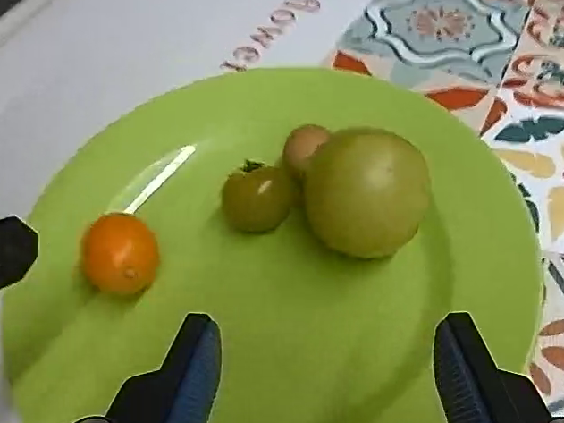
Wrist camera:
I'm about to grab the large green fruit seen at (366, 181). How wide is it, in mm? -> Approximately 46mm.
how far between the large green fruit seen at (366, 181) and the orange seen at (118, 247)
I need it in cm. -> Approximately 9.8cm.
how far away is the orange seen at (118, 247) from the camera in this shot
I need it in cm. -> Approximately 20.2cm.
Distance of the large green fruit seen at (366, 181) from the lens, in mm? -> Approximately 194mm.
